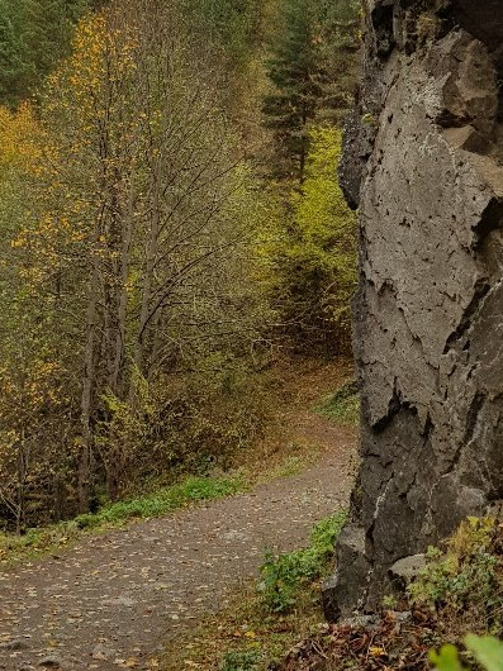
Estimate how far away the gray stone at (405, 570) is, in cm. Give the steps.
Endpoints: (394, 580), (423, 553)
Physical size: about 25.4 cm
Size in pixels = sqrt((423 - 394)^2 + (580 - 553)^2) = 40 px
Focal length: about 870 px
Distance = focal length * physical size / size in pixels = 870 * 25.4 / 40 = 552.5 cm
